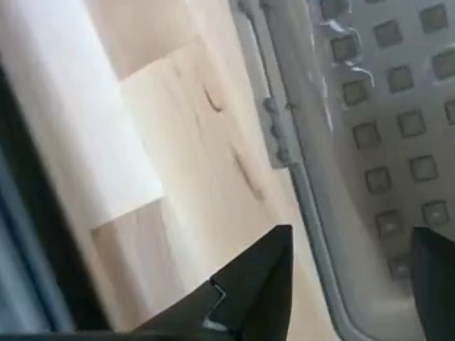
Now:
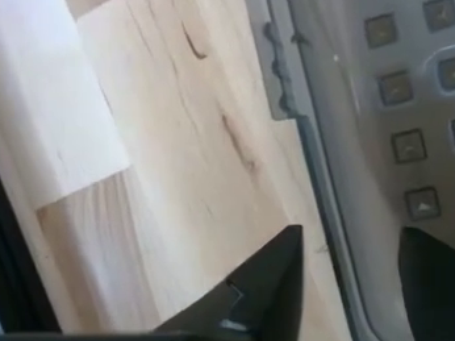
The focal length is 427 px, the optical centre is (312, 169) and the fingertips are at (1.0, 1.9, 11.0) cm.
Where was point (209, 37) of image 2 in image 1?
[224, 95]
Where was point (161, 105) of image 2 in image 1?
[187, 148]
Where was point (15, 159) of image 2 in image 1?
[73, 191]
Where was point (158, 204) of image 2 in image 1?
[187, 225]
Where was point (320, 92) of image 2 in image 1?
[308, 140]
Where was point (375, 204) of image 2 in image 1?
[353, 220]
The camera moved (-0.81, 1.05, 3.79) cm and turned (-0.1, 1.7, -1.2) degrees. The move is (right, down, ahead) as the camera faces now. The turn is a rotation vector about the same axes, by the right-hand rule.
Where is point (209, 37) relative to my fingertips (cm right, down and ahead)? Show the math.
Same point in image 1: (224, 95)
Lens distortion: small
With the camera's turn undone = (224, 95) rotated by (0.1, -1.7, 1.2) degrees = (212, 92)
Shift in y = 92 - 37 = 55 px
Pixels from centre = 92 - 169 = -77 px
Depth = (focal length * move down - pixels from centre * move ahead) / shift = (427 * 1.05 - (-77) * 3.79) / 55 = (448.35 - (-291.83)) / 55 = 740.18 / 55 = 13.5 cm
Right of the camera = (x - centre x) * depth / focal length = (209 - 312) * 13.5 / 427 = -3.3 cm
Down from the camera = (y - centre y) * depth / focal length = (37 - 169) * 13.5 / 427 = -4.2 cm
Offset = (right, down, depth) - fingertips = (-3.3, -4.2, 13.5) - (1.0, 1.9, 11.0) = (-4.3, -6.1, 2.5) cm
Between the fingers? no
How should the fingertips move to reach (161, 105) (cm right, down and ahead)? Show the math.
Same point in image 1: (187, 148)
Lens distortion: small
With the camera's turn undone = (187, 148) rotated by (0.1, -1.7, 1.2) degrees = (174, 144)
Shift in y = 144 - 105 = 39 px
Pixels from centre = 144 - 169 = -25 px
Depth = (focal length * move down - pixels from centre * move ahead) / shift = (427 * 1.05 - (-25) * 3.79) / 39 = (448.35 - (-94.75)) / 39 = 543.1 / 39 = 13.9 cm
Right of the camera = (x - centre x) * depth / focal length = (161 - 312) * 13.9 / 427 = -4.9 cm
Down from the camera = (y - centre y) * depth / focal length = (105 - 169) * 13.9 / 427 = -2.1 cm
Offset = (right, down, depth) - fingertips = (-4.9, -2.1, 13.9) - (1.0, 1.9, 11.0) = (-5.9, -4.0, 2.9) cm
Between the fingers? no
